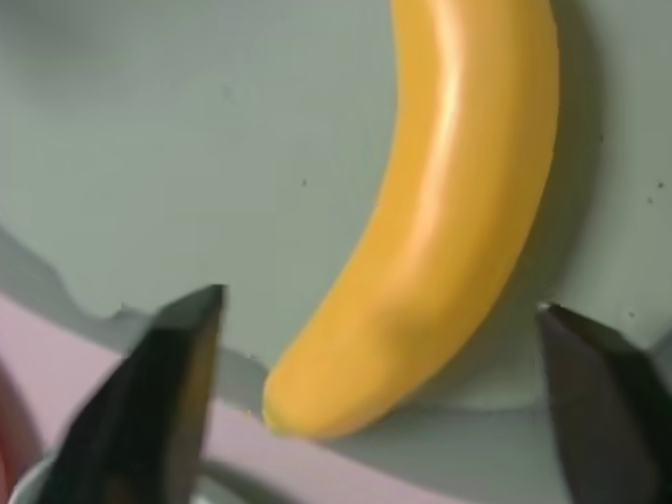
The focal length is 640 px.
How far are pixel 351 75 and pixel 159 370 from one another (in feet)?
0.384

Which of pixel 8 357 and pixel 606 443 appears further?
pixel 8 357

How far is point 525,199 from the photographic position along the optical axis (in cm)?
14.8

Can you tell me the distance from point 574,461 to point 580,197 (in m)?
0.077

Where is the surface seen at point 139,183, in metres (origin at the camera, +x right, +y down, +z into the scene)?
(-0.072, -0.025, 0.232)

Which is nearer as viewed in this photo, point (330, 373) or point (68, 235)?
point (330, 373)

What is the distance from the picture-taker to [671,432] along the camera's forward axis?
8.3cm

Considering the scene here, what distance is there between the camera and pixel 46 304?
0.897 ft

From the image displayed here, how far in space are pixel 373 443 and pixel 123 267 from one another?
4.61 inches

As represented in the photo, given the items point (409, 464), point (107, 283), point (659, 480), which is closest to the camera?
point (659, 480)

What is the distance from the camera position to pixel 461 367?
184 mm

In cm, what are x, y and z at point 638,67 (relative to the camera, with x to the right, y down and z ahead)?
(6.9, -4.2, 14.8)

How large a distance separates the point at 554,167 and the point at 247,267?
10.4 centimetres

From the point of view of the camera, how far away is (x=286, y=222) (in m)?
0.204

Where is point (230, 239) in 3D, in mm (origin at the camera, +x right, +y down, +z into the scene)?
(-36, -4, 217)

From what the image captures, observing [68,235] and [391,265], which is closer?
[391,265]

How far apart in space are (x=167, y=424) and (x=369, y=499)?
143 mm

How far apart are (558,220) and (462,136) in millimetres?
38

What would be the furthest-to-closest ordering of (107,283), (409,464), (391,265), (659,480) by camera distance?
(107,283)
(409,464)
(391,265)
(659,480)

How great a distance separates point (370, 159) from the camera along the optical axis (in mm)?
185

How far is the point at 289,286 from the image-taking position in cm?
20.8

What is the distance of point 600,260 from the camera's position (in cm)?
15.9

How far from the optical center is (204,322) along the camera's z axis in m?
0.107
